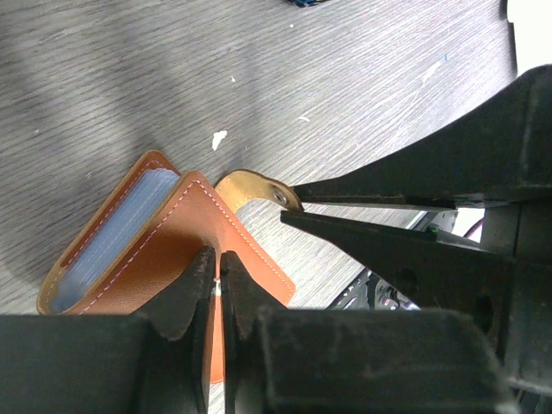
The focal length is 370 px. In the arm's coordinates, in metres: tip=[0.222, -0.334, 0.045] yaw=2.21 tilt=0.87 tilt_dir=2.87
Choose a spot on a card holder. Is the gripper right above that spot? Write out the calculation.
Card holder: pixel (187, 228)
Where the gripper would land: (169, 229)
Offset right in the picture ≈ -0.014 m (as if seen from straight overhead; perspective puts the point's pixel right of the landing spot)
Offset up in the picture ≈ 0.015 m
Picture right, in the arm's axes = (cos(yaw), sin(yaw)) = (cos(2.21), sin(2.21)) = (-0.597, 0.803)
Picture up, in the arm's axes = (-sin(yaw), cos(yaw)) = (-0.803, -0.597)
Move = offset right × picture right + offset up × picture up = -0.014 × (-0.597, 0.803) + 0.015 × (-0.803, -0.597) = (-0.004, -0.020) m
Target = tip + move = (0.222, -0.334) + (-0.004, -0.020) = (0.218, -0.354) m
Distance to move = √((-0.004)² + (-0.020)²) = 0.02040 m
Lined up (within 0.02 m)? 0.02040 ≥ 0.02, so no
